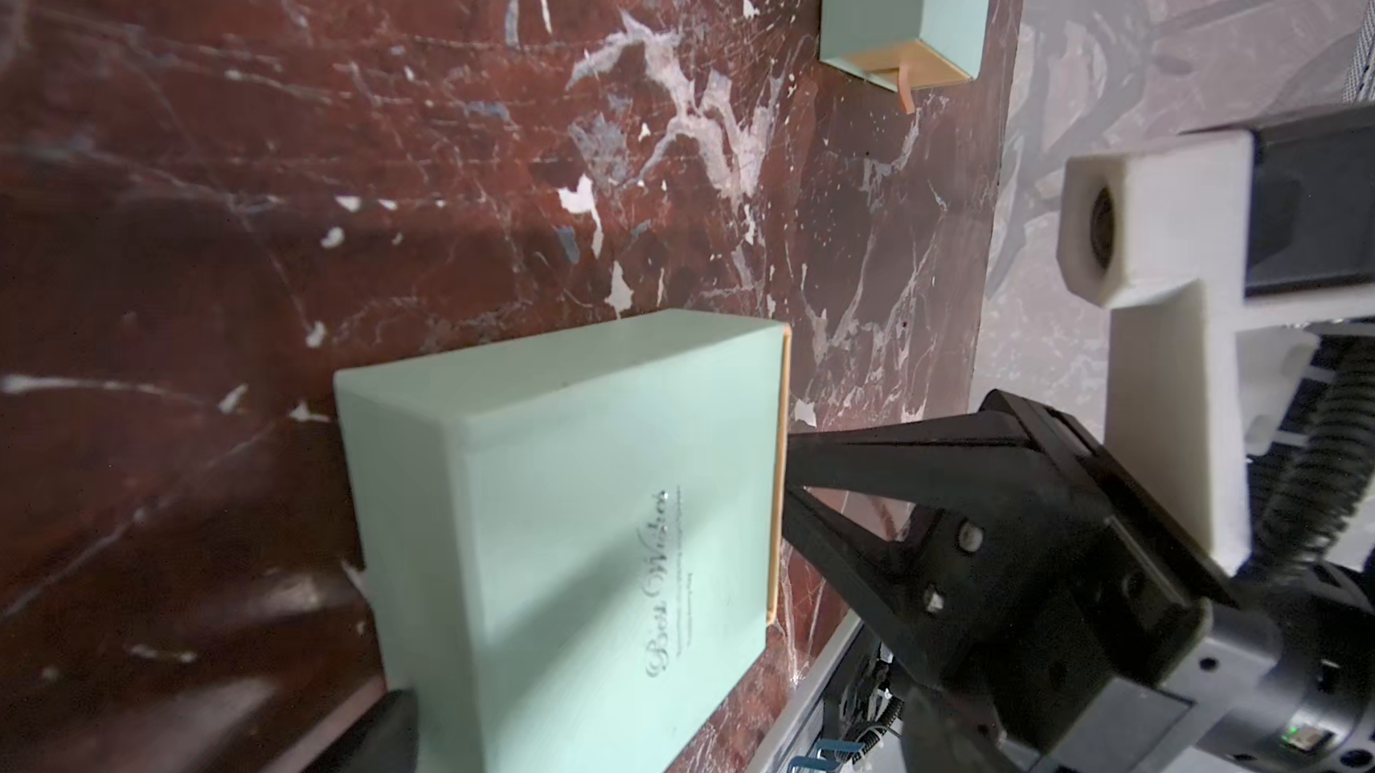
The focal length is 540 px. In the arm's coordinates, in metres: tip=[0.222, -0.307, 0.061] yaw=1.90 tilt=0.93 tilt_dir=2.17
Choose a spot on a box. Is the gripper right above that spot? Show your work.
Box: at (599, 582)
Where the gripper would land: (609, 685)
Error right in the image ≈ -0.002 m
Error up in the image ≈ 0.022 m
Image right, in the arm's axes = (cos(yaw), sin(yaw)) = (cos(1.90), sin(1.90)) = (-0.323, 0.946)
Image up, in the arm's axes = (-sin(yaw), cos(yaw)) = (-0.946, -0.323)
Move = error right * image right + error up * image up = -0.002 * (-0.323, 0.946) + 0.022 * (-0.946, -0.323) = (-0.020, -0.009) m
New position = tip + move = (0.222, -0.307) + (-0.020, -0.009) = (0.202, -0.316) m
Distance to move = sqrt((-0.020)^2 + (-0.009)^2) = 0.022 m
Lined up (within 0.02 m)? 0.022 >= 0.02, so no
